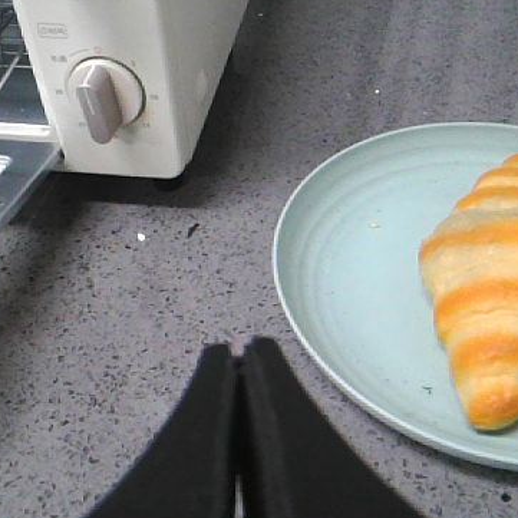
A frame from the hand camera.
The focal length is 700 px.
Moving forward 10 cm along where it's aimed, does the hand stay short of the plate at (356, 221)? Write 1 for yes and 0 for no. 1
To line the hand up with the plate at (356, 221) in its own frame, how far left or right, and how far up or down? 6.0 cm to the right and 6.5 cm down
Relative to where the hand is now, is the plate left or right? Right
